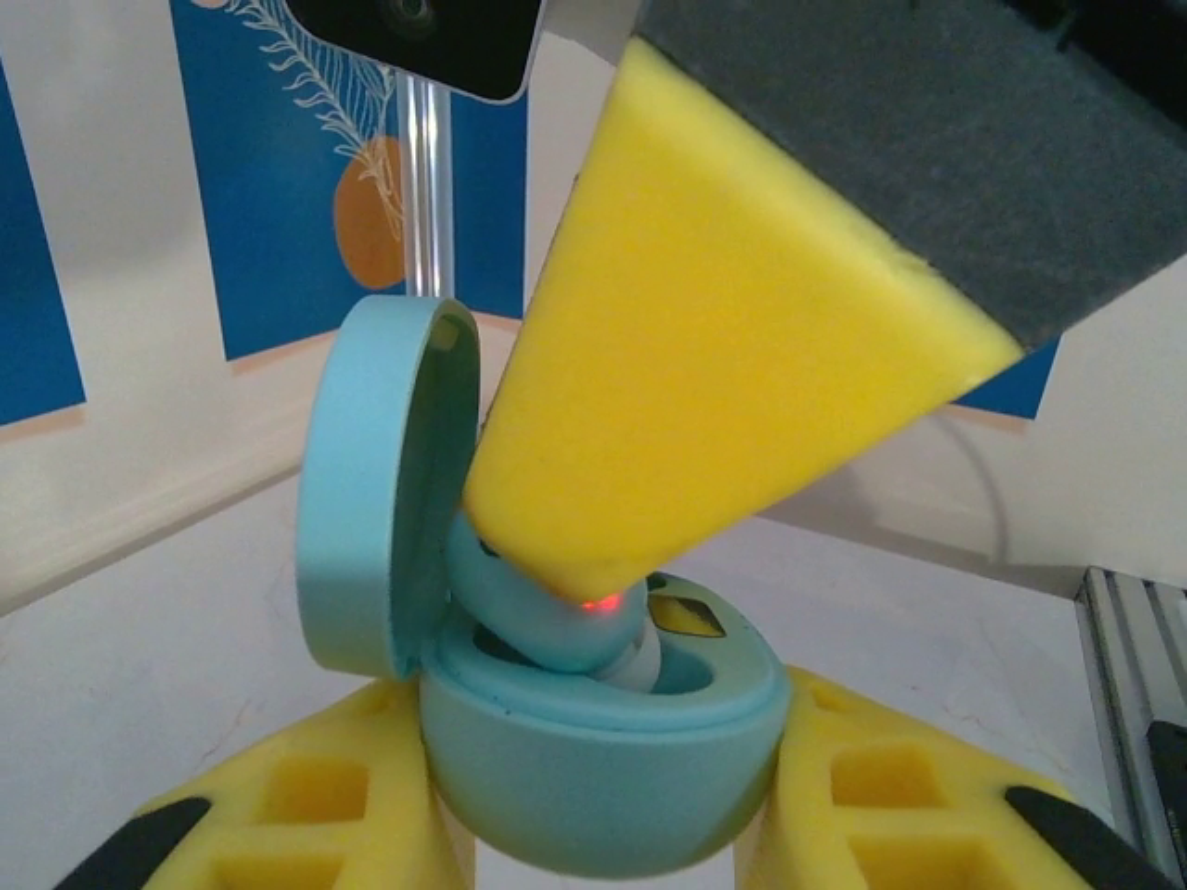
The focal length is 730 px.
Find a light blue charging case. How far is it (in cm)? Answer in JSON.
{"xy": [587, 777], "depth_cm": 6.7}
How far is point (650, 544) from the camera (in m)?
0.056
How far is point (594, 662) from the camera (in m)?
0.072
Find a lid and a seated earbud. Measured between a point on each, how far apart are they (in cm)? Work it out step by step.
Lid: pixel (394, 425), depth ≈ 6.9 cm
Seated earbud: pixel (607, 640), depth ≈ 7.0 cm
Gap across the image ≈ 2.9 cm
Depth gap = 7.0 - 6.9 = 0.1 cm
Total distance = √(gap across the image² + depth gap²) = √(2.9² + 0.1²) = 2.9 cm
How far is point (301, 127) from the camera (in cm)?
67.7
